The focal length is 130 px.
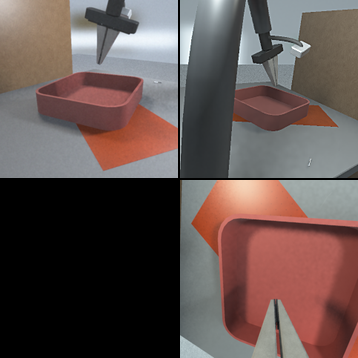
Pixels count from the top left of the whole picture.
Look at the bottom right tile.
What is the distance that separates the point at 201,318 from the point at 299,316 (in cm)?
32.4

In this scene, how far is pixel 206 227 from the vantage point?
299mm

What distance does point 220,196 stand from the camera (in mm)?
265

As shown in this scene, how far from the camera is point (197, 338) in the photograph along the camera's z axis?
461 mm

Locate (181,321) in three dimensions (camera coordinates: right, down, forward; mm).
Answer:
(-327, 196, 461)

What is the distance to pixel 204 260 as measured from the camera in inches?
13.11

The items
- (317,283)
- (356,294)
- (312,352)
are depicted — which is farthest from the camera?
(312,352)

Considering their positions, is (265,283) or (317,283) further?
(265,283)

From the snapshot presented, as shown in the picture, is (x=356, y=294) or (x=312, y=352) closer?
(x=356, y=294)

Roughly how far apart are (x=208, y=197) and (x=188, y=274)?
0.227m

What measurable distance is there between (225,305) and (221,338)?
0.667 feet

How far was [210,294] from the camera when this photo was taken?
367mm

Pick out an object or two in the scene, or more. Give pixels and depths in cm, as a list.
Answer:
- bin (301, 275): 26.3 cm

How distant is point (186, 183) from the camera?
27.9 centimetres

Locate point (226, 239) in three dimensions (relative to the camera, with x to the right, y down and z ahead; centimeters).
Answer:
(-8.4, -5.8, 24.8)

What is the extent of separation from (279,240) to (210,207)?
17.5cm

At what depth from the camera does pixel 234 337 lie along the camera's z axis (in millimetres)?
305

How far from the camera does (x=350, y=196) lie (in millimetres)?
202
